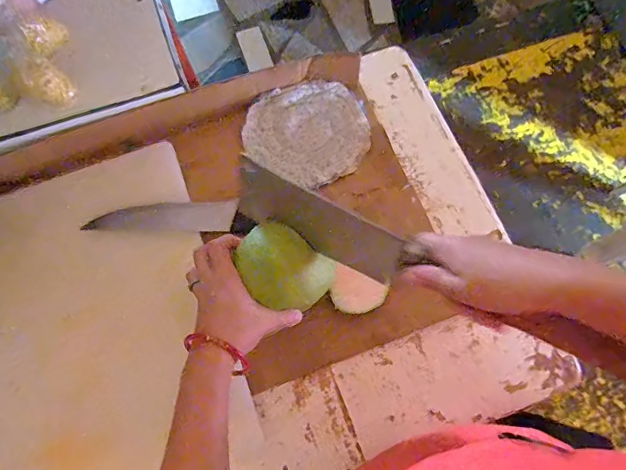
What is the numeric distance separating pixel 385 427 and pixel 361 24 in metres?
1.66

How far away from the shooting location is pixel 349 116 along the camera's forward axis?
65.2 cm

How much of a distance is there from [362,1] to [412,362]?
5.359 feet

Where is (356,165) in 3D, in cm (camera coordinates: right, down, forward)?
(6.3, -10.2, 62.2)

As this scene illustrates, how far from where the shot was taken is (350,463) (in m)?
0.51

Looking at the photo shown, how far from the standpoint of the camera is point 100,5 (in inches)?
23.97

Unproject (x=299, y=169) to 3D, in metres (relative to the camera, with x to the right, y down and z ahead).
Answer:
(-0.020, -0.098, 0.636)

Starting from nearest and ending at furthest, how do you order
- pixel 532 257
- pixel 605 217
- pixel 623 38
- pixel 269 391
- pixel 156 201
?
pixel 532 257 < pixel 269 391 < pixel 156 201 < pixel 605 217 < pixel 623 38

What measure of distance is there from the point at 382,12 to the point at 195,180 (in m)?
1.44

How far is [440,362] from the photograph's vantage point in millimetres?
550

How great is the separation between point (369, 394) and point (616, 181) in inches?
52.62

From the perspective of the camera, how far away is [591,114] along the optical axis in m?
1.52

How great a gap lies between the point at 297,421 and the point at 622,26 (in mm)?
1760

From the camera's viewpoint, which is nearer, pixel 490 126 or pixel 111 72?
pixel 111 72

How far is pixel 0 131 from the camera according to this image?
22.98 inches

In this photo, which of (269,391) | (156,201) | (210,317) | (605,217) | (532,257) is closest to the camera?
(532,257)

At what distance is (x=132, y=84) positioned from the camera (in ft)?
2.18

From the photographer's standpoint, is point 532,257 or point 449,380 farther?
point 449,380

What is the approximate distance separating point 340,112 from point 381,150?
94mm

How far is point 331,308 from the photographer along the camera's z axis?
0.56 m

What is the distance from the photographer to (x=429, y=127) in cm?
65.5

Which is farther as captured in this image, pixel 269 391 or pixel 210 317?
pixel 269 391

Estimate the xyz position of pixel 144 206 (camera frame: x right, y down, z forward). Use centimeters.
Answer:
(-24.4, -4.1, 61.7)
